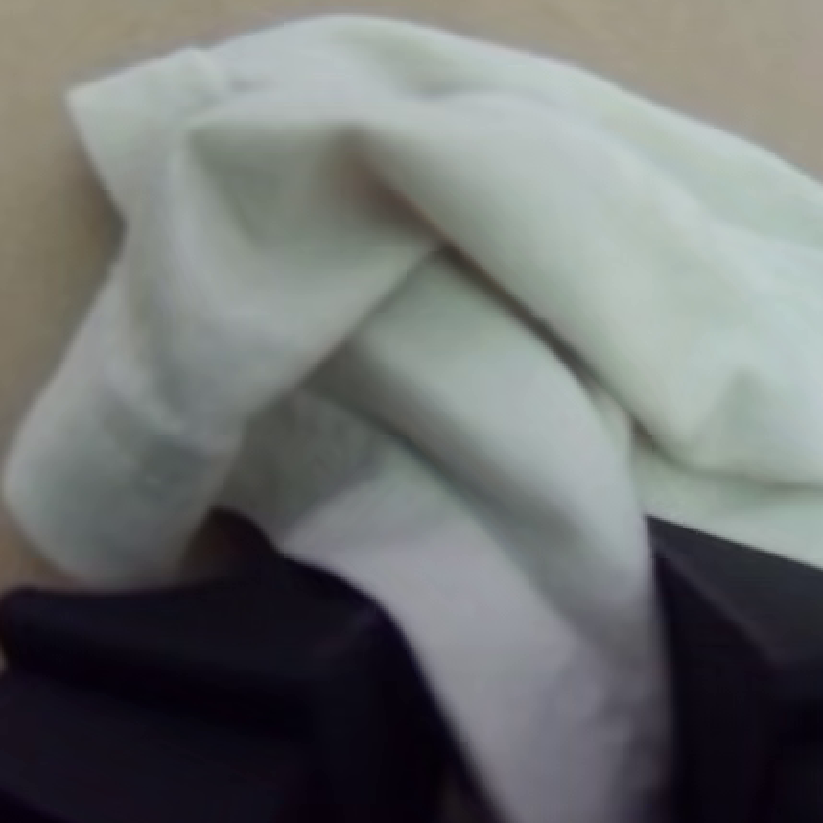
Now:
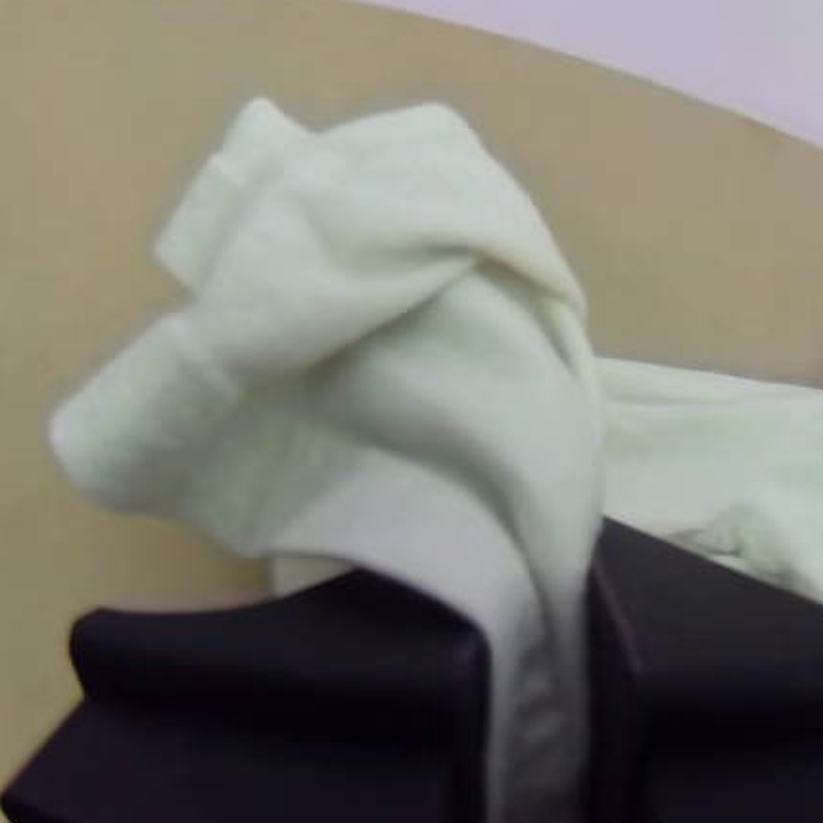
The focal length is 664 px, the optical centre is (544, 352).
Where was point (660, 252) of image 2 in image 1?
[789, 48]
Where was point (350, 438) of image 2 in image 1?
moved
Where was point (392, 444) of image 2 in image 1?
moved
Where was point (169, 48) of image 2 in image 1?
out of view
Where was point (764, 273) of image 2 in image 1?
out of view
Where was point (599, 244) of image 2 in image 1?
[722, 14]
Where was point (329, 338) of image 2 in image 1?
moved
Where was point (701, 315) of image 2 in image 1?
out of view
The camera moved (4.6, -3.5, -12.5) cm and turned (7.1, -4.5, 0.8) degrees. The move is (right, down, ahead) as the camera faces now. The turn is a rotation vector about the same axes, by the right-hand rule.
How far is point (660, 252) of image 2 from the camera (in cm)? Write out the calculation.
Match in image 1: (789, 48)
Lens distortion: too large to triangulate
Estimated depth ~ 34.9 cm
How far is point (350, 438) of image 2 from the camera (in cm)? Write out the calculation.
Match in image 1: it moved, so can't triangulate
Estimated depth ~ 8.8 cm
